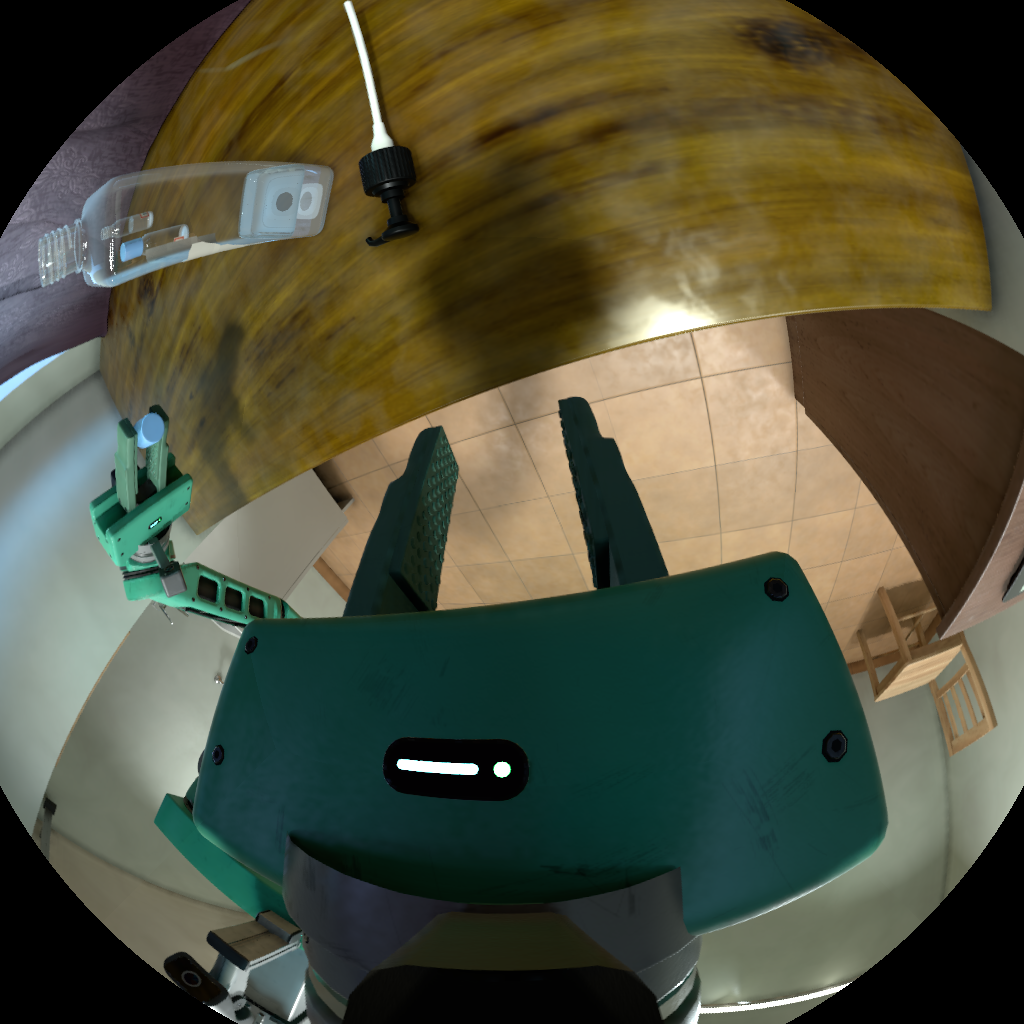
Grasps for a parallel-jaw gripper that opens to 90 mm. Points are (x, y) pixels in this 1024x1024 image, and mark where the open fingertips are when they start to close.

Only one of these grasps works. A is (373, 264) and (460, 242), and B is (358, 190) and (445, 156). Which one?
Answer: B

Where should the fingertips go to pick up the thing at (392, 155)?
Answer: [[369, 206], [435, 186]]

